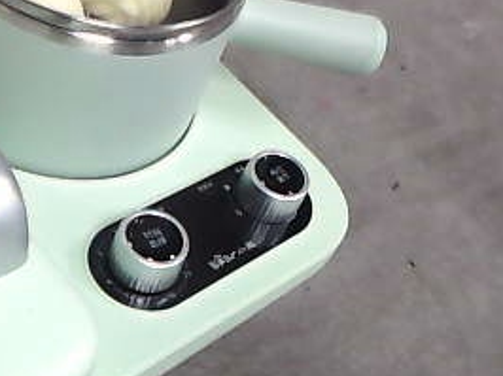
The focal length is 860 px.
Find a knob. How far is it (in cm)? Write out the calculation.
Location: (148, 252)
Edge pixels: (137, 292), (159, 212)
Apparent size = sqrt((159 - 137)^2 + (292 - 212)^2) = 83 px
Physical size: about 3.8 cm
Depth = focal length * physical size / apparent size = 860 * 3.8 / 83 = 39.4 cm
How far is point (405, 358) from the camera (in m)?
0.478
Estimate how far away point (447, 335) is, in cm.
49.7
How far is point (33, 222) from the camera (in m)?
0.389
